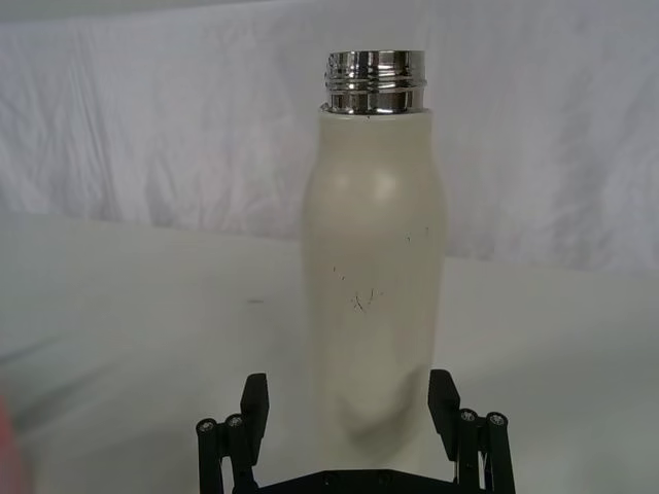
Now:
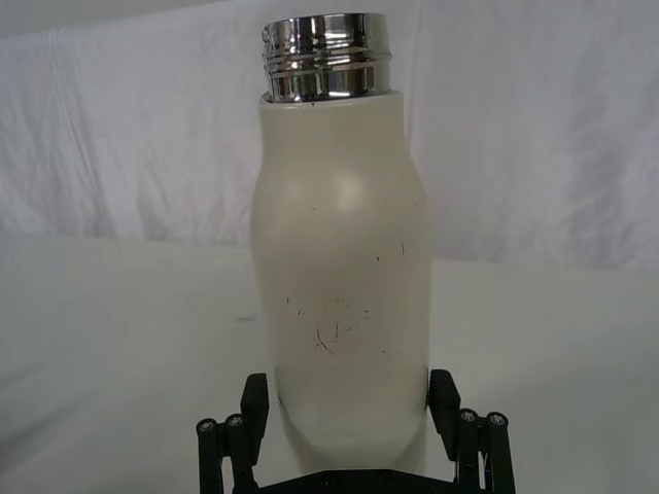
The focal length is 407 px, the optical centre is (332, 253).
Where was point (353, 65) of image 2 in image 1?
[398, 89]
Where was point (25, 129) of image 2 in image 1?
[38, 112]
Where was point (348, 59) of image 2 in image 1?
[394, 84]
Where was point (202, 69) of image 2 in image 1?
[219, 65]
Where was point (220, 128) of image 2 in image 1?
[233, 122]
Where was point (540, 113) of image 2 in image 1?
[533, 126]
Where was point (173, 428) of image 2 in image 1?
[197, 391]
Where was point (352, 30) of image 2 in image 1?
[399, 63]
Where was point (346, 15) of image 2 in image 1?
[395, 52]
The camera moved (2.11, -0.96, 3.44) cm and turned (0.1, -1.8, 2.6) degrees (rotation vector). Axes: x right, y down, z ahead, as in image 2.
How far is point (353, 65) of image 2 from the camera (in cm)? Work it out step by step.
Match in image 1: (398, 89)
Lens distortion: small
Without the rotation = (398, 89) rotated by (-0.1, 1.8, -2.6) degrees = (404, 86)
Disparity in x = 404 - 353 = 51 px
Pixels from centre = 404 - 332 = 72 px
Depth = (focal length · move right - pixels from centre · move ahead) / disparity = (407 · 2.11 - 72 · 3.44) / 51 = (858.77 - 247.68) / 51 = 611.09 / 51 = 12.0 cm
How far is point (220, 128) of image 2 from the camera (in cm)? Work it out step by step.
Match in image 1: (233, 122)
Lens distortion: small
Without the rotation = (233, 122) rotated by (-0.1, 1.8, -2.6) degrees = (241, 128)
Disparity in x = 241 - 220 = 21 px
Pixels from centre = 241 - 332 = -91 px
Depth = (focal length · move right - pixels from centre · move ahead) / disparity = (407 · 2.11 - (-91) · 3.44) / 21 = (858.77 - (-313.04)) / 21 = 1171.81 / 21 = 55.8 cm
